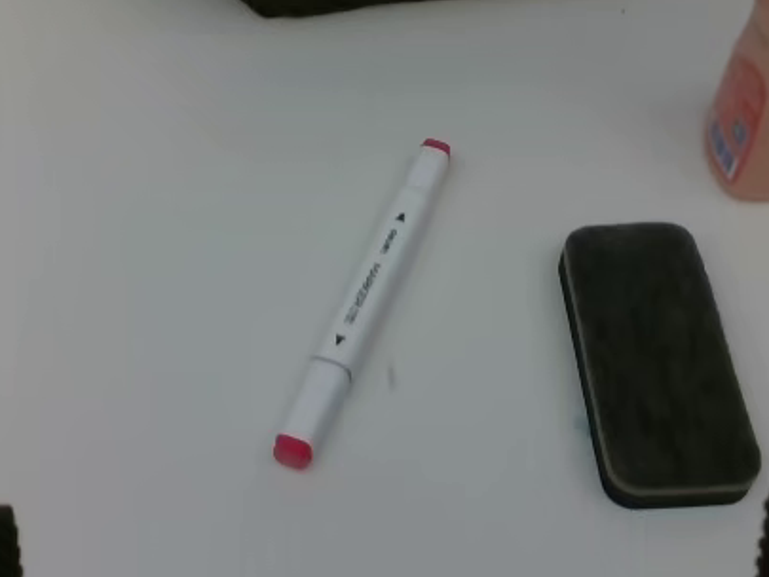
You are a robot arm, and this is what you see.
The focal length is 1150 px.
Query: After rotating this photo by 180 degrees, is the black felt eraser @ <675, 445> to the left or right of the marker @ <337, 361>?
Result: left
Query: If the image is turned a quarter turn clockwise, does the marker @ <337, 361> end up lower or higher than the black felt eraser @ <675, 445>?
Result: higher
